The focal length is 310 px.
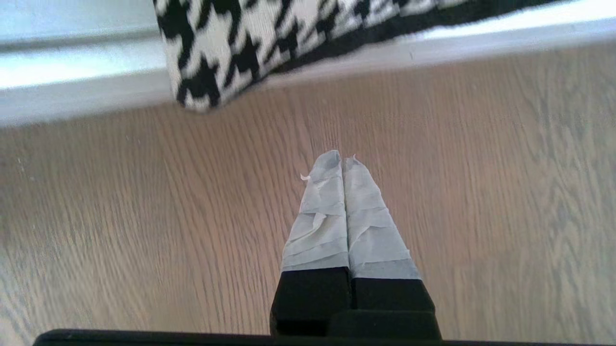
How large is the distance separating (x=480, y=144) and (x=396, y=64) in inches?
5.22

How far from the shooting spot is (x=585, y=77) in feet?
1.17

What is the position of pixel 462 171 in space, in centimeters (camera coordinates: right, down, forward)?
(16.7, -0.7, 33.8)

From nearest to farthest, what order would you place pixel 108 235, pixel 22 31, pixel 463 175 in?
pixel 22 31 → pixel 108 235 → pixel 463 175

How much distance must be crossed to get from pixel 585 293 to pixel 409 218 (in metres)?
0.28

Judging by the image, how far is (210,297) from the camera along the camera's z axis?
0.29 m

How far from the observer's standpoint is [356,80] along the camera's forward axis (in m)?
0.30

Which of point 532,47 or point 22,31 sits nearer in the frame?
point 22,31

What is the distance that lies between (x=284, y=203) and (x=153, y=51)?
0.539 ft

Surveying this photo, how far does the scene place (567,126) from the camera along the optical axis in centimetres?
36.1

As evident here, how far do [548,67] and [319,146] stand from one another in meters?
0.28

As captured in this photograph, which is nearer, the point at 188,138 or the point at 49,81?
the point at 49,81

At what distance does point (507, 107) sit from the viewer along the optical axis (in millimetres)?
341

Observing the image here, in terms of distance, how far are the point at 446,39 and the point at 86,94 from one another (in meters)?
0.28

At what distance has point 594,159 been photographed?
375 mm

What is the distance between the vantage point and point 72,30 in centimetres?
18.4

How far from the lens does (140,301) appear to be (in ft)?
0.91

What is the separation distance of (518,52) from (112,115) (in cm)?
40.1

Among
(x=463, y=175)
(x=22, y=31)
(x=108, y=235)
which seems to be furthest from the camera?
(x=463, y=175)

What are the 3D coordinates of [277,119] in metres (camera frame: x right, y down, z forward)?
(-0.028, -0.054, 0.287)

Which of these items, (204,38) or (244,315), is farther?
(244,315)

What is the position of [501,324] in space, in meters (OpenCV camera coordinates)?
(0.232, 0.176, 0.372)

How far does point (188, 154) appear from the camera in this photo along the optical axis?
0.896 feet
